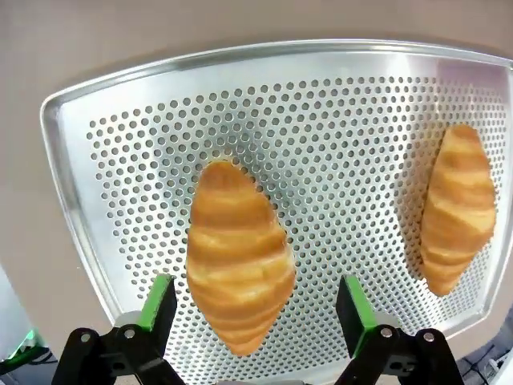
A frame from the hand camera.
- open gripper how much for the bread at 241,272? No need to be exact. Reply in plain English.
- Edge to edge, the bread at 241,272 spans 7 cm.
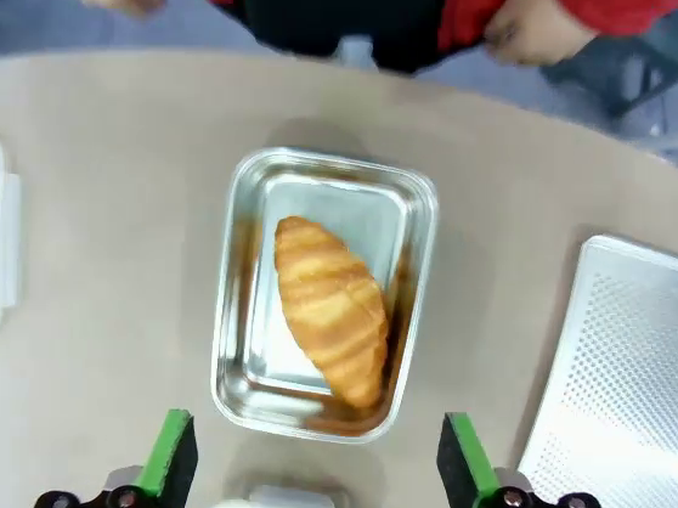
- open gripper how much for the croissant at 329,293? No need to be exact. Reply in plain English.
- Edge to edge, the croissant at 329,293 spans 6 cm.
